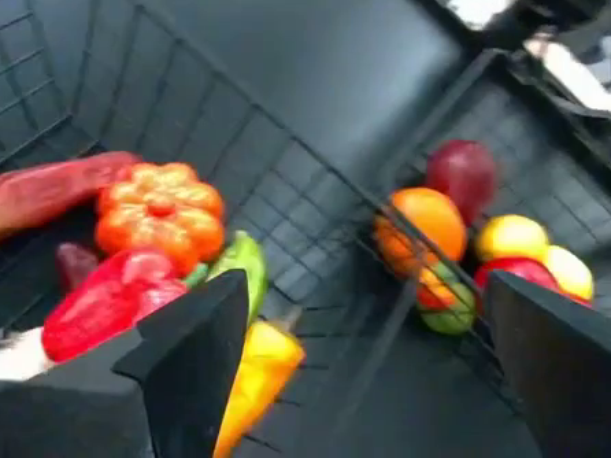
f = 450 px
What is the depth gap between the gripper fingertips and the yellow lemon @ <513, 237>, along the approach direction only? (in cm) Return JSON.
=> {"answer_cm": 28.5}
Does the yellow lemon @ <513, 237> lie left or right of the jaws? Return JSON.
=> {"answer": "right"}
